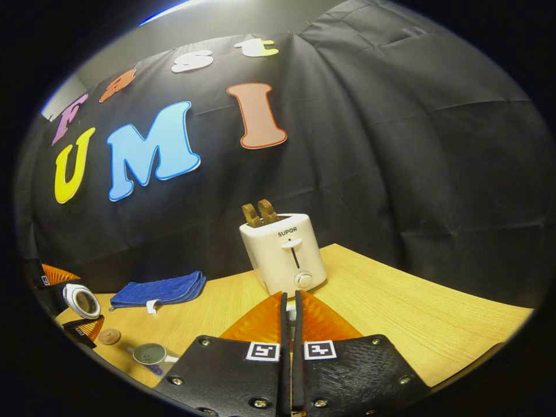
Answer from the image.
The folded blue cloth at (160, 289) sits 16.0 in from the camera.
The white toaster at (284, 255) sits 11.6 in from the camera.
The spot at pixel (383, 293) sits 8.8 in from the camera.
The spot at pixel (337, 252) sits 18.6 in from the camera.
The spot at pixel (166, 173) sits 18.2 in from the camera.
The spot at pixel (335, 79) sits 19.0 in from the camera.
